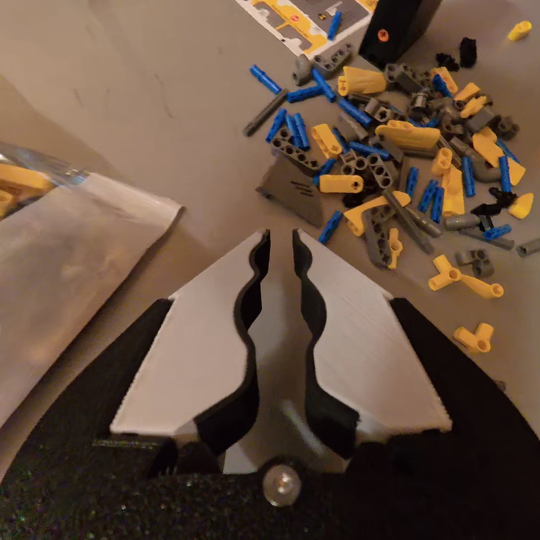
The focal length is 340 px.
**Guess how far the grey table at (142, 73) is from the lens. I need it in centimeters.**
20.7cm.

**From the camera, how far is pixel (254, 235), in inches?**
4.9in.

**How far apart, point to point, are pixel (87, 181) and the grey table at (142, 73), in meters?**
0.078m.

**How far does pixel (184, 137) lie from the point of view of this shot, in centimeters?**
19.6cm.

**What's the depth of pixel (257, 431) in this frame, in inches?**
6.0in.

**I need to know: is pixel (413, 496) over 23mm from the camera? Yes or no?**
Yes.

